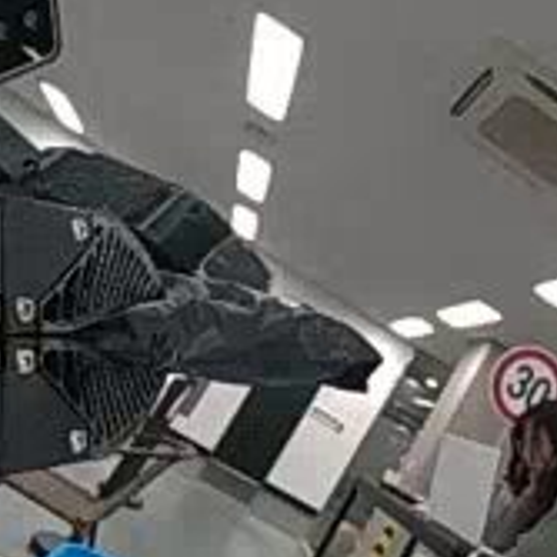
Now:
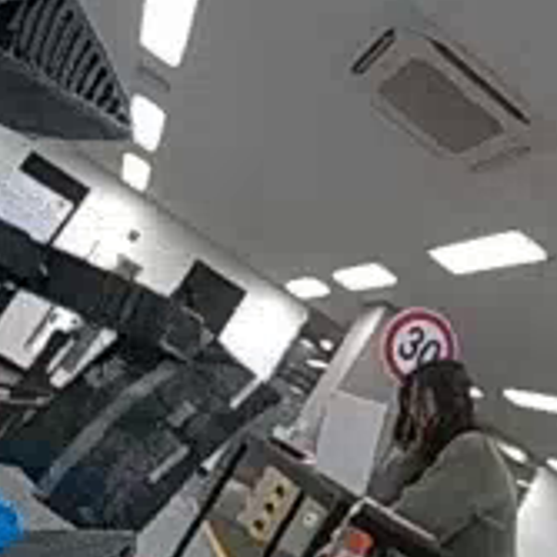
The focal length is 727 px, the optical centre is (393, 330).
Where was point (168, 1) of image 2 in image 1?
[272, 61]
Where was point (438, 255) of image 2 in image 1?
[544, 290]
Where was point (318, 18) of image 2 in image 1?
[415, 64]
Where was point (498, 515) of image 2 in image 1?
out of view
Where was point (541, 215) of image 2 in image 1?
out of view
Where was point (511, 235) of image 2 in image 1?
out of view
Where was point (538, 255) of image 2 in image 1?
out of view
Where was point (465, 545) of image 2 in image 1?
out of view
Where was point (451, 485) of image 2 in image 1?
out of view
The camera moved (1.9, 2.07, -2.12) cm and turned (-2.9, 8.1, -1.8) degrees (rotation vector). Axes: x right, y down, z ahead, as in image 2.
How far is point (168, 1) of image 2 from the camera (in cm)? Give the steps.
In image 1: (272, 61)
Lens distortion: small
With the camera's turn undone = (272, 61) rotated by (2.9, -8.1, 1.8) degrees = (169, 3)
Parallax in y = 3 − 1 = 2 px, too small to triangulate
Depth by eye ≈ 382.6 cm
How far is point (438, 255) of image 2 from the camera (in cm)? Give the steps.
In image 1: (544, 290)
Lens distortion: small
With the camera's turn undone = (544, 290) rotated by (2.9, -8.1, 1.8) degrees = (441, 257)
Parallax in x = 441 − 438 = 3 px, too small to triangulate
Depth by eye ≈ 496.1 cm
